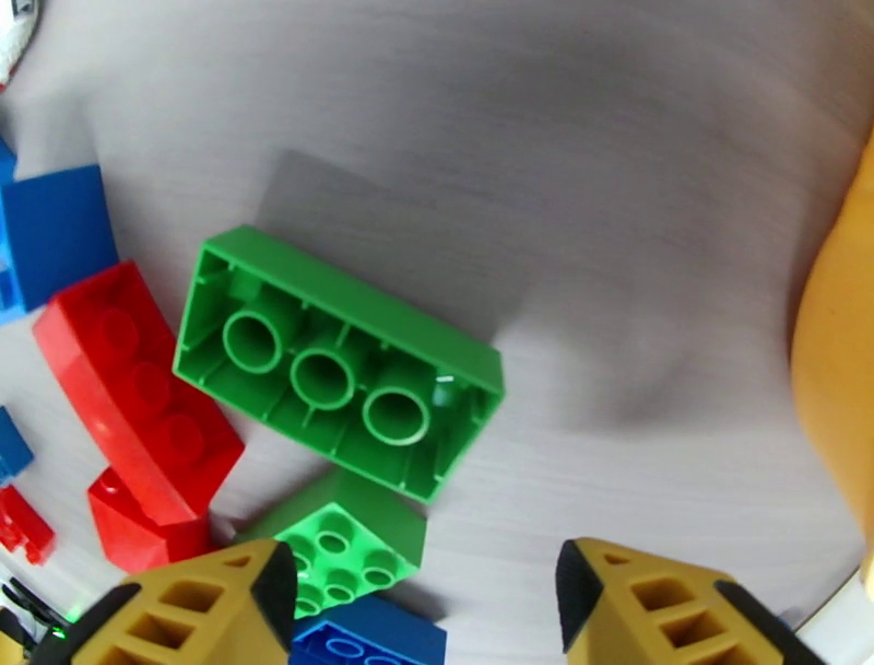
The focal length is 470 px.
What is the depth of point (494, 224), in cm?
9.3
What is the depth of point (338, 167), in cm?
9.1
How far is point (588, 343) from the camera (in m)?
0.102
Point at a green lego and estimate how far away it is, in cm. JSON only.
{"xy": [290, 340], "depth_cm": 8.9}
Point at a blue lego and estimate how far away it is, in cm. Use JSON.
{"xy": [56, 232], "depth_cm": 8.1}
